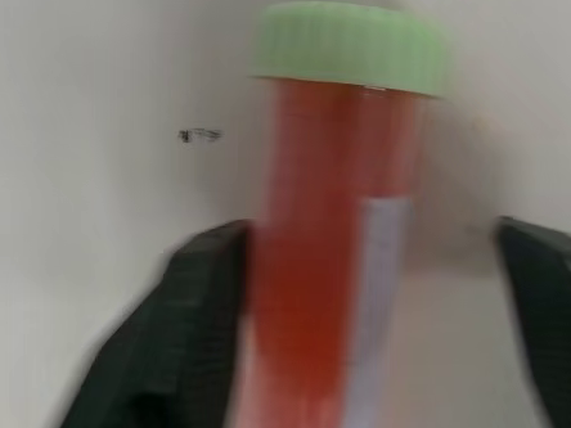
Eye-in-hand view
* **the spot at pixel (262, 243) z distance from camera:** 0.095 meters
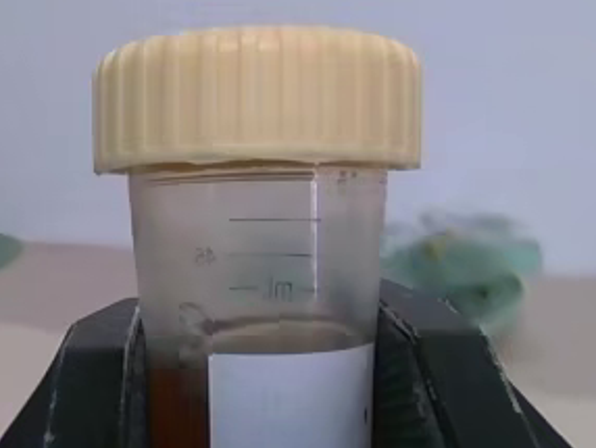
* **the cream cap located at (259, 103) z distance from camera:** 0.073 meters
